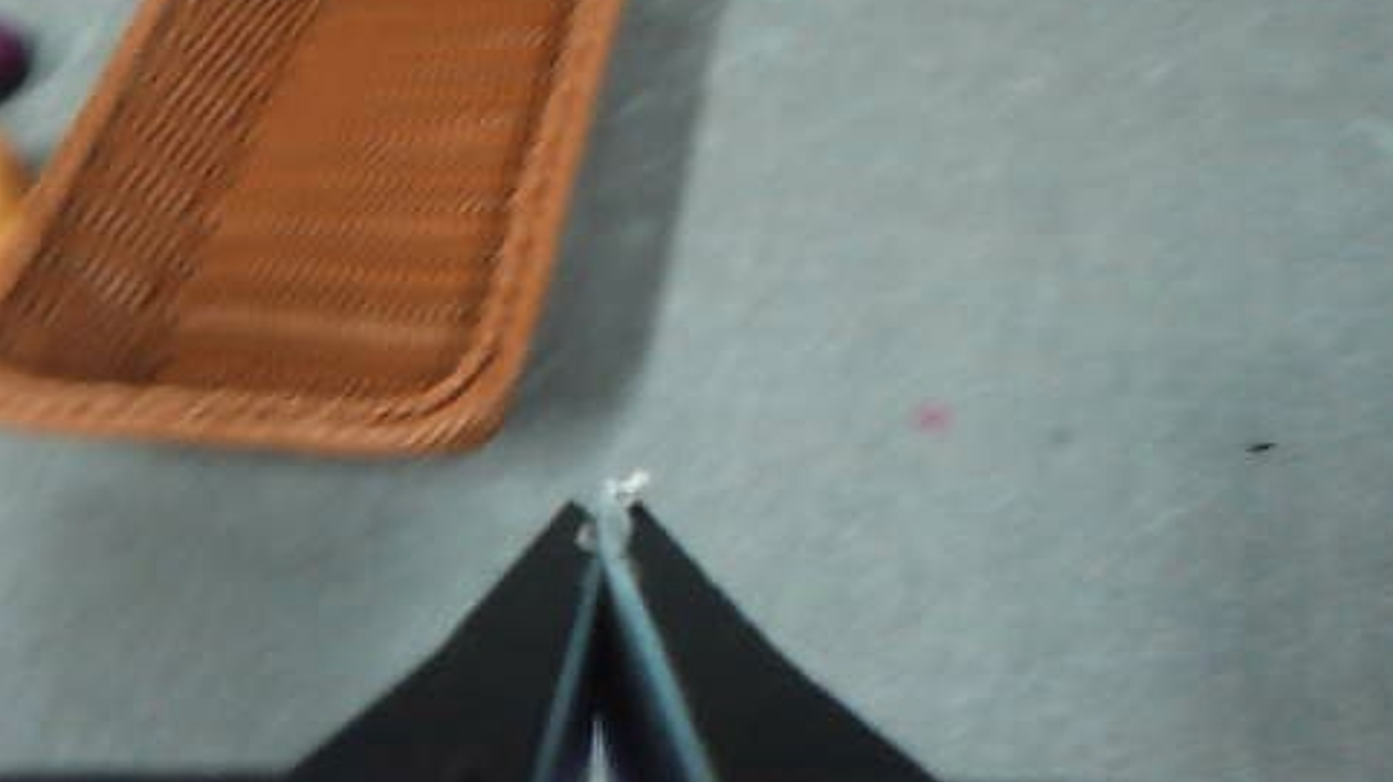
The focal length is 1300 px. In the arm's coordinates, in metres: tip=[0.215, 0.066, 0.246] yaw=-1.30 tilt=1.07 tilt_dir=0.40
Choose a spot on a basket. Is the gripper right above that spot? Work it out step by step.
Basket: at (291, 238)
Where the gripper would land: below the image
Error right in the image ≈ -0.175 m
Error up in the image ≈ 0.255 m
Image right, in the arm's axes = (cos(yaw), sin(yaw)) = (cos(-1.30), sin(-1.30)) = (0.267, -0.964)
Image up, in the arm's axes = (-sin(yaw), cos(yaw)) = (0.964, 0.267)
Move = error right × image right + error up × image up = -0.175 × (0.267, -0.964) + 0.255 × (0.964, 0.267) = (0.199, 0.237) m
New position = tip + move = (0.215, 0.066) + (0.199, 0.237) = (0.414, 0.303) m
Length of the move = √(0.199² + 0.237²) = 0.309 m
Lined up (within 0.02 m)? 0.309 ≥ 0.02, so no
